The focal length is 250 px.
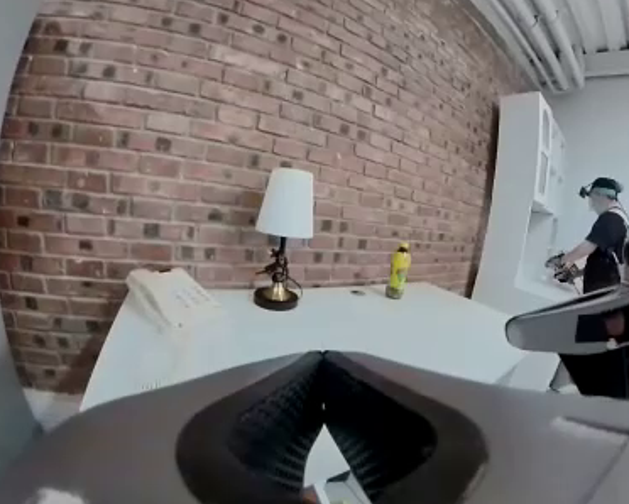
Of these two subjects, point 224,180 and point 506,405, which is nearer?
point 506,405

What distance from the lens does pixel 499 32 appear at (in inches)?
50.56

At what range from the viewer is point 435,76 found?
39.82 inches

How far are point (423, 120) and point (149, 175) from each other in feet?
3.650

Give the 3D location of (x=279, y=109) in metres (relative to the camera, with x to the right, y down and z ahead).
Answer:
(-0.111, -0.442, 0.717)

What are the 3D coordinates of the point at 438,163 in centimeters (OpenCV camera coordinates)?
(61.9, -43.8, 113.9)

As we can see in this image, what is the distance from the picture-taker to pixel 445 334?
2.199ft

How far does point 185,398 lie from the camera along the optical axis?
2.78 inches

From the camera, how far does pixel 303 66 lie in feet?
2.342

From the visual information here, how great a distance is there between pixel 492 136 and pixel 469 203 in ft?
1.811

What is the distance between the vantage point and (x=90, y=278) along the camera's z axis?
1.899 ft

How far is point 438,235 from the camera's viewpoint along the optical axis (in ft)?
4.132

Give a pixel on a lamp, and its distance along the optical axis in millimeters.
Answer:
(284, 224), 627 millimeters

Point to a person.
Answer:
(606, 246)

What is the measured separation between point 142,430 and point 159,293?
519mm

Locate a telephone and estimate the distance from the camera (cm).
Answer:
(173, 296), 52.2 cm

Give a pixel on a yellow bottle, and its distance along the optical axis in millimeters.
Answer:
[396,271], 893 millimeters

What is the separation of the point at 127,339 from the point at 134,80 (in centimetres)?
62.9

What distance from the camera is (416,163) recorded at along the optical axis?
1.061 meters

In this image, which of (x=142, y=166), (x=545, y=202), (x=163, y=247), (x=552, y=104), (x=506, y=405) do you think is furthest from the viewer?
(x=552, y=104)

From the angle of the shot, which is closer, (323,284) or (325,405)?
(325,405)
